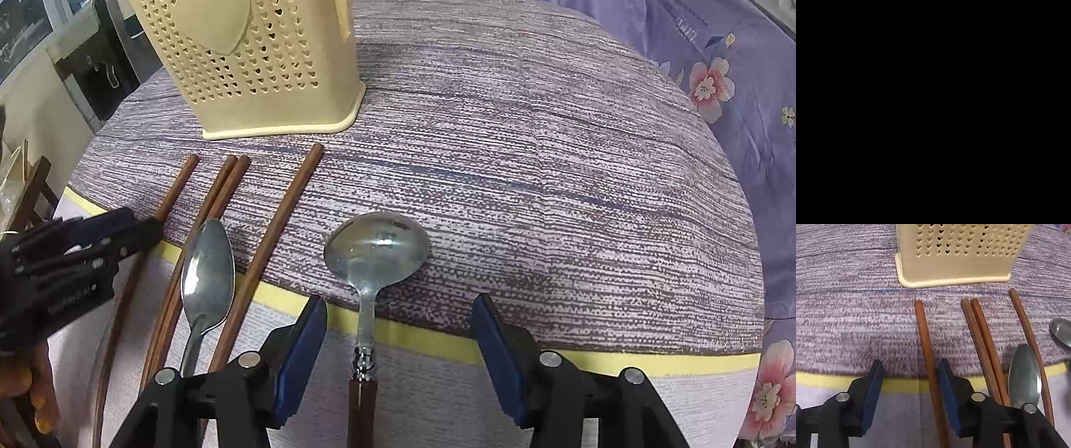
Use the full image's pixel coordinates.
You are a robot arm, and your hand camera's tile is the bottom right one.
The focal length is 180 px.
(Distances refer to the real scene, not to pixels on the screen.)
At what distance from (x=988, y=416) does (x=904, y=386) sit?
0.233ft

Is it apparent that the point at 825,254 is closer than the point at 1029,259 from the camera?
Yes

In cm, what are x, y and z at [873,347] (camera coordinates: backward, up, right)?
(-13.5, -0.9, -4.7)

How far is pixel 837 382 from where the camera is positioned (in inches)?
4.56

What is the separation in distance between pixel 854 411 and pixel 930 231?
0.428 feet

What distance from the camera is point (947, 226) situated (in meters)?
0.120

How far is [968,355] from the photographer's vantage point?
14.1 cm

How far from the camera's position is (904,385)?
4.87 inches

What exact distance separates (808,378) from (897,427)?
0.258 ft

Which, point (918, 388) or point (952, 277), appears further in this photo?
point (952, 277)

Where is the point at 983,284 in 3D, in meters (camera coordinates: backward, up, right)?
(-0.184, 0.055, 0.056)

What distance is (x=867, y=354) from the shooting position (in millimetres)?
130

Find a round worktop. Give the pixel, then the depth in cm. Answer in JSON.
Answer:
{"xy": [817, 303], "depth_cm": 14.6}

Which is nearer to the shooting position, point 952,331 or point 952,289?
point 952,331

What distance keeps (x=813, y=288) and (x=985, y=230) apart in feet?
0.593

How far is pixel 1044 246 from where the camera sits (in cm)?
26.7

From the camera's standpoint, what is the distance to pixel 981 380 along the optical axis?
13.2cm

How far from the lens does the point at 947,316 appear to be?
158mm
